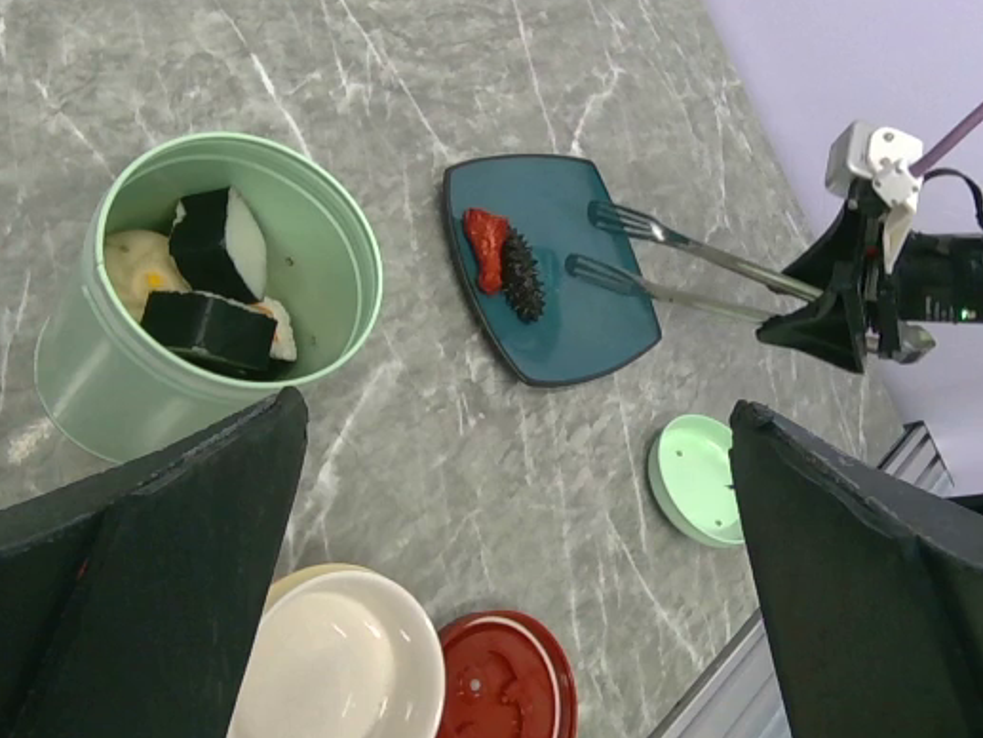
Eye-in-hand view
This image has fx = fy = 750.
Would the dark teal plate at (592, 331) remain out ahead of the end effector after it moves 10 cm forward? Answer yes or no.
yes
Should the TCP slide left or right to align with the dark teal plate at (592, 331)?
My answer: right.
